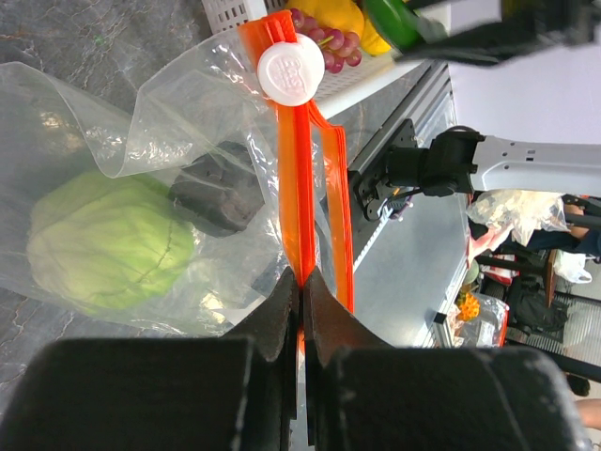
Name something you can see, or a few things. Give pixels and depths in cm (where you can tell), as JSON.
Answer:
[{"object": "white slider", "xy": [289, 70], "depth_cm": 11.4}, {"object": "orange zipper", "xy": [293, 179]}]

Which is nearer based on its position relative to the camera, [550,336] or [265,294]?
[265,294]

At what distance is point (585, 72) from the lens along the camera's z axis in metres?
0.627

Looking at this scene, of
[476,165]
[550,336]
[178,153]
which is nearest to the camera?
[178,153]

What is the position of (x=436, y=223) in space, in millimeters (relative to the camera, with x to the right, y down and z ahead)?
(291, -9, 820)

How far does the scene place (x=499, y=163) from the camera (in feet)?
1.543

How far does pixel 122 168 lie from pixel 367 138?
1.240ft

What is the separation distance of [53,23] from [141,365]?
0.994 ft

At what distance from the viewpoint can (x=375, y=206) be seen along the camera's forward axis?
58.2 centimetres

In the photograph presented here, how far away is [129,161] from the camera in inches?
11.27

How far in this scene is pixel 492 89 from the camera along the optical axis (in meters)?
0.738

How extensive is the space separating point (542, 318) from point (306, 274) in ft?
13.095

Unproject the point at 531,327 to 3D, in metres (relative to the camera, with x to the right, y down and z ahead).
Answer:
(2.120, 0.940, 3.415)

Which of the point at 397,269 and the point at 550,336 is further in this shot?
the point at 550,336

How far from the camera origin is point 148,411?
0.098ft

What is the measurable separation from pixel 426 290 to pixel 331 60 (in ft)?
2.018

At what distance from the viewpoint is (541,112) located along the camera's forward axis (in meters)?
0.713

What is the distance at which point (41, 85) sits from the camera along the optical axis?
9.65 inches
